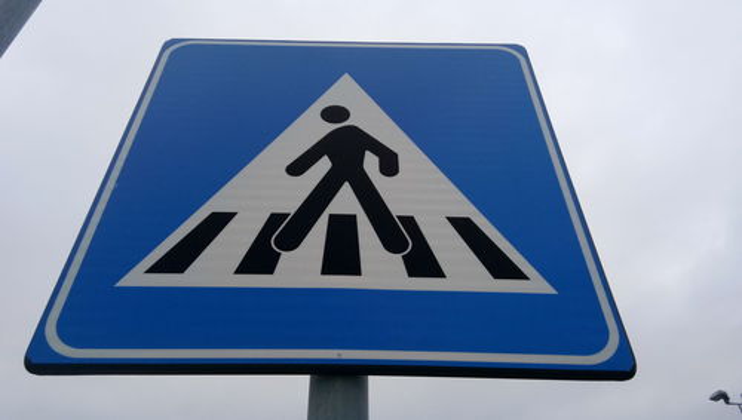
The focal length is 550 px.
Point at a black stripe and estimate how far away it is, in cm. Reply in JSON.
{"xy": [192, 244], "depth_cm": 64.3}
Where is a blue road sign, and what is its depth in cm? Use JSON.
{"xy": [337, 223], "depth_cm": 65.6}
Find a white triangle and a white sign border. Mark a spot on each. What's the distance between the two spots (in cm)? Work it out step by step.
White triangle: at (307, 258), depth ≈ 63.0 cm
White sign border: at (330, 352), depth ≈ 56.5 cm
Difference in the image plane ≈ 9.5 cm
Depth difference = 63.0 - 56.5 = 6.5 cm
Straight-line distance = √(difference in the image plane² + depth difference²) = √(9.5² + 6.5²) = 11.5 cm
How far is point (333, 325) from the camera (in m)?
0.588
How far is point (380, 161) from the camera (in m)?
0.732
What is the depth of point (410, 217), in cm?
66.6
